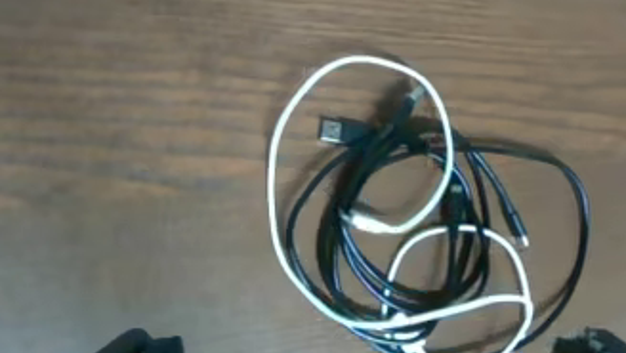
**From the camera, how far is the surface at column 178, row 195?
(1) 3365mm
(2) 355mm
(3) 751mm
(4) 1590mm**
(2)

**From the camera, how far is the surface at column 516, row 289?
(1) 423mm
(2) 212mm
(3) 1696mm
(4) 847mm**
(1)

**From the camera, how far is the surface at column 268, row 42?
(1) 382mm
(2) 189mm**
(1)

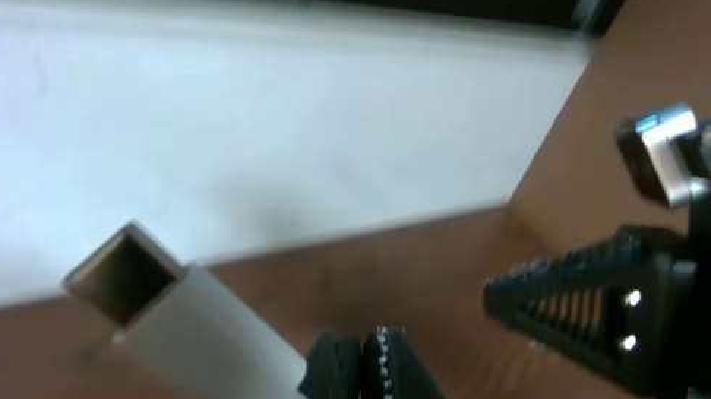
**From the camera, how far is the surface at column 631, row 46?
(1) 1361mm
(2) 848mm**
(2)

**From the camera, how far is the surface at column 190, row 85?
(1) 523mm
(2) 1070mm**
(1)

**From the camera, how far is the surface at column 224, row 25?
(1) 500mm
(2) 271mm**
(1)

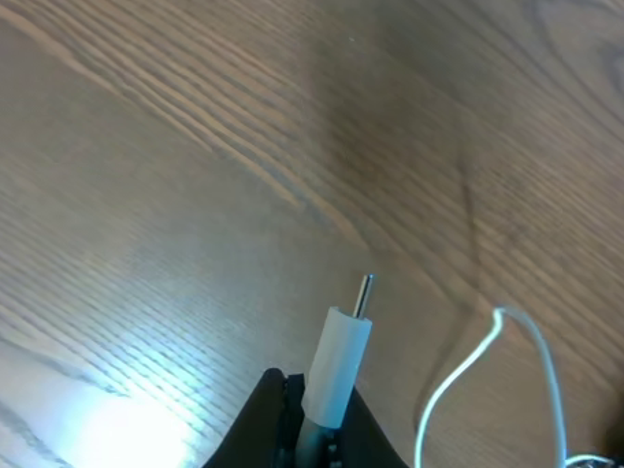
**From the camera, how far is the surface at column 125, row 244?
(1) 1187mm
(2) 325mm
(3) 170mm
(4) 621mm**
(2)

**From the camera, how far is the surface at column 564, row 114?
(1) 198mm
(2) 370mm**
(2)

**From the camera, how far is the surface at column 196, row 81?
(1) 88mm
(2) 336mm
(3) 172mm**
(2)

